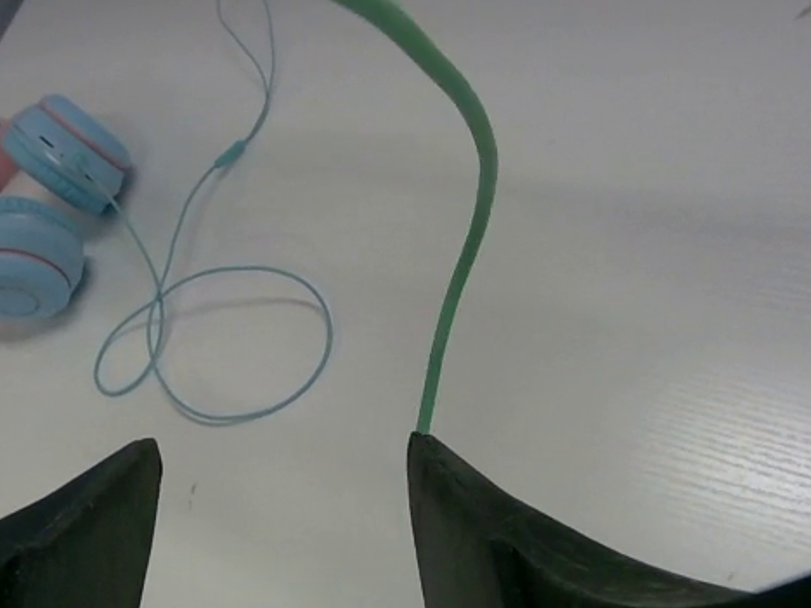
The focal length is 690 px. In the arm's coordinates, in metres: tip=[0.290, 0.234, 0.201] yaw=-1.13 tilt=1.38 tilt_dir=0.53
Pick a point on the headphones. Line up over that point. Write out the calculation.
Headphones: pixel (4, 252)
Going straight down, the gripper lands at: (480, 584)
Error right in the image ≈ -0.239 m
Error up in the image ≈ 0.199 m
Image right, in the arm's axes = (cos(yaw), sin(yaw)) = (cos(-1.13), sin(-1.13)) = (0.427, -0.904)
Image up, in the arm's axes = (-sin(yaw), cos(yaw)) = (0.904, 0.427)
Move = error right × image right + error up × image up = -0.239 × (0.427, -0.904) + 0.199 × (0.904, 0.427) = (0.078, 0.301) m
Goal = tip + move = (0.290, 0.234) + (0.078, 0.301) = (0.368, 0.535) m
Distance to move = √(0.078² + 0.301²) = 0.311 m
Lined up already (within 0.02 m)? 0.311 ≥ 0.02, so no
